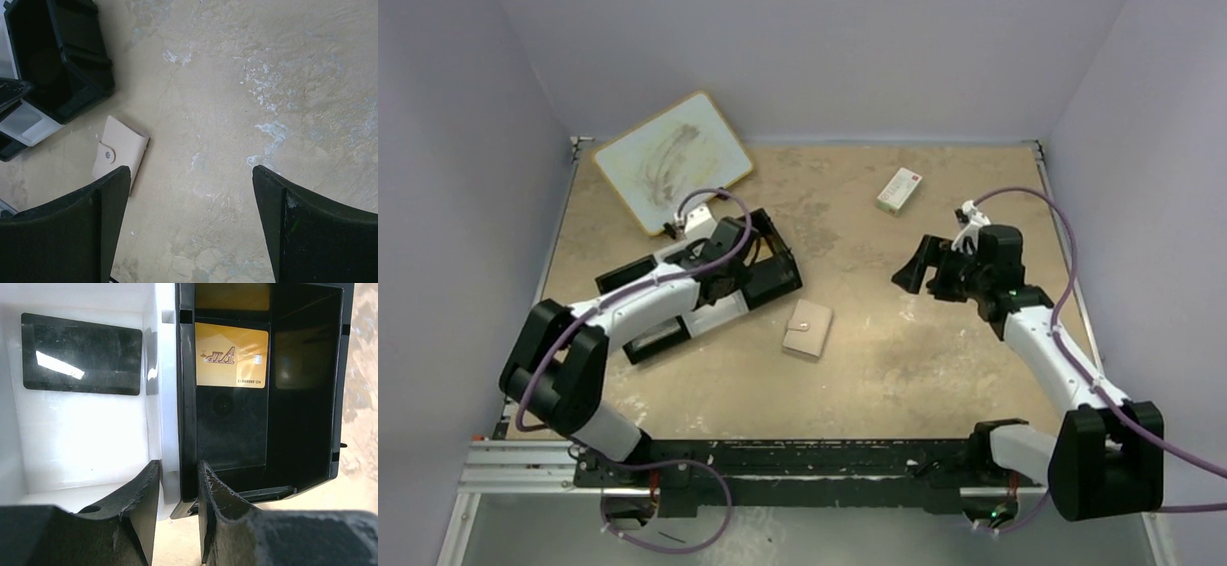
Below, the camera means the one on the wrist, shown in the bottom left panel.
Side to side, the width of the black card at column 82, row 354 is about 5.5 cm.
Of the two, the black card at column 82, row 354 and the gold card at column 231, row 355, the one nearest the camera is the black card.
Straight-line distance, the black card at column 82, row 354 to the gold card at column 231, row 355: 12.9 cm.
